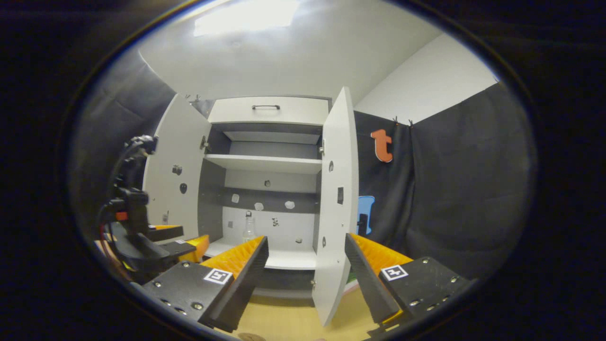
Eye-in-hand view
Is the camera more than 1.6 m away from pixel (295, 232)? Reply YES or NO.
NO
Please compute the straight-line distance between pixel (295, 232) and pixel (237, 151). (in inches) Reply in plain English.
Pixel (237, 151) lies at a distance from pixel (295, 232) of about 22.9 in.
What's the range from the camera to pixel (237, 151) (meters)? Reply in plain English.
The camera is separated from pixel (237, 151) by 0.768 m.
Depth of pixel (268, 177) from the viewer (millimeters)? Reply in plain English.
Relative to the camera, pixel (268, 177) sits at a depth of 771 mm.
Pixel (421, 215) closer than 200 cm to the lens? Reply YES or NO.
YES
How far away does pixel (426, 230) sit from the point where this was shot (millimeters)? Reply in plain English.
The camera is separated from pixel (426, 230) by 759 mm.
